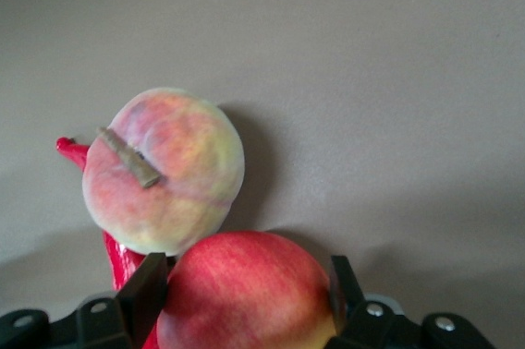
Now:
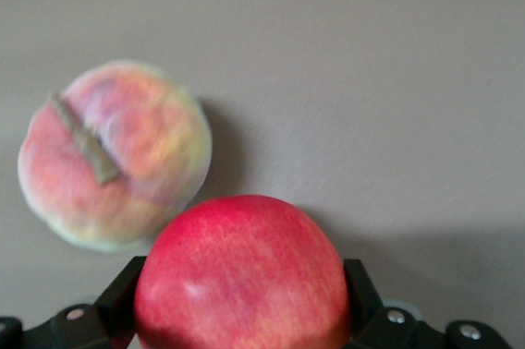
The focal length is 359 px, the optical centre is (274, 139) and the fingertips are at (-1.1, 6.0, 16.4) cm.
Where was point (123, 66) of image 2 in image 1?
[151, 91]
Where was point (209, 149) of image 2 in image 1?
[239, 147]
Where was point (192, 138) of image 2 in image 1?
[218, 137]
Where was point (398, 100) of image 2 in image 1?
[412, 73]
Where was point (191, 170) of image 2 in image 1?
[223, 166]
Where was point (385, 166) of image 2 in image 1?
[413, 138]
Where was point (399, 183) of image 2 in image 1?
[430, 151]
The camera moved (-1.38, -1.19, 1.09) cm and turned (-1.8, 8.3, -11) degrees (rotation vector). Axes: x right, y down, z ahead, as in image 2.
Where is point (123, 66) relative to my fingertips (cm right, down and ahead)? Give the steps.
Match in image 1: (151, 91)
Lens distortion: small
With the camera's turn undone = (151, 91) rotated by (1.8, -8.3, 11) degrees = (102, 47)
Disparity in x = 102 - 123 = -21 px
Pixels from centre = 102 - 274 = -172 px
Depth = (focal length · move right - pixels from centre · move ahead) / disparity = (359 · (-1.38) - (-172) · 1.09) / (-21) = (-495.42 - (-187.48)) / (-21) = -307.94 / (-21) = 14.7 cm
Right of the camera = (x - centre x) · depth / focal length = (123 - 274) · 14.7 / 359 = -6.2 cm
Down from the camera = (y - centre y) · depth / focal length = (66 - 139) · 14.7 / 359 = -3.0 cm
Offset = (right, down, depth) - fingertips = (-6.2, -3.0, 14.7) - (-1.1, 6.0, 16.4) = (-5.1, -9.0, -1.7) cm
Between the fingers? no
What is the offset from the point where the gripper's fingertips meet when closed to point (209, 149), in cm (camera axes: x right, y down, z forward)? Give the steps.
Match in image 1: (239, 147)
Lens distortion: small
With the camera's turn undone = (239, 147) rotated by (1.8, -8.3, 11) degrees = (186, 124)
Disparity in y = 124 - 149 = -25 px
Pixels from centre = 124 - 139 = -15 px
Depth = (focal length · move down - pixels from centre · move ahead) / disparity = (359 · (-1.19) - (-15) · 1.09) / (-25) = (-427.21 - (-16.35)) / (-25) = -410.86 / (-25) = 16.4 cm
Right of the camera = (x - centre x) · depth / focal length = (209 - 274) · 16.4 / 359 = -3.0 cm
Down from the camera = (y - centre y) · depth / focal length = (149 - 139) · 16.4 / 359 = 0.5 cm
Offset = (right, down, depth) - fingertips = (-3.0, 0.5, 16.4) - (-1.1, 6.0, 16.4) = (-1.9, -5.5, 0.0) cm
Between the fingers? no
